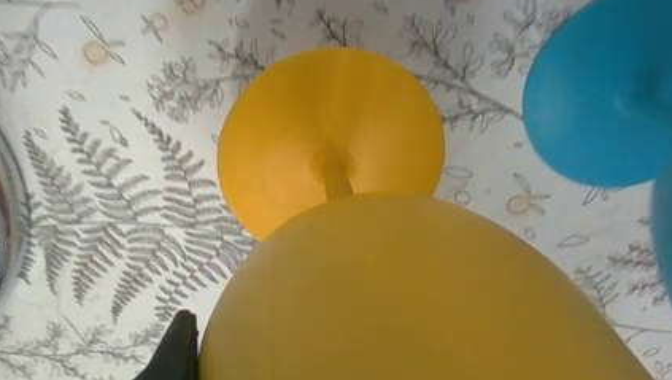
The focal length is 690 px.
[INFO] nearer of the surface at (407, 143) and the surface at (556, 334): surface at (556, 334)
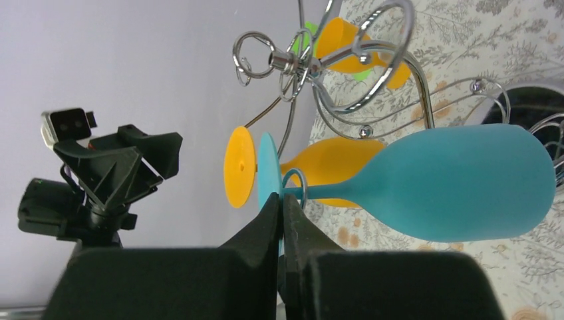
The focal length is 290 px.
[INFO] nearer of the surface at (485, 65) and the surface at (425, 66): surface at (485, 65)
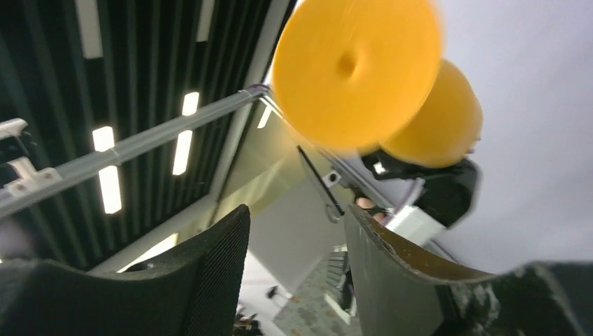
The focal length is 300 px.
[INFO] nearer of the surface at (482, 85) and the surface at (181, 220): surface at (482, 85)
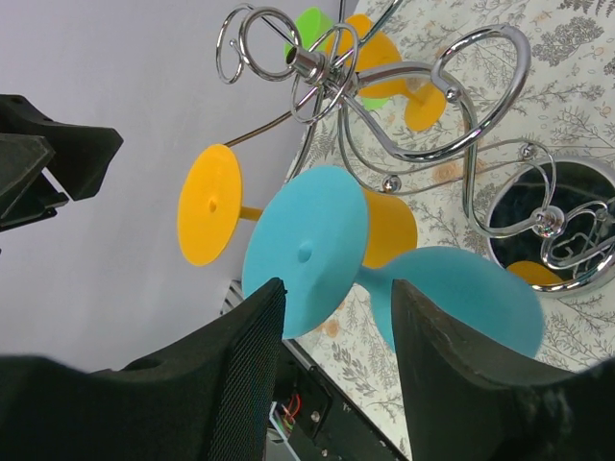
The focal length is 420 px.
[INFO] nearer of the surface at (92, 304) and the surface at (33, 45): surface at (33, 45)
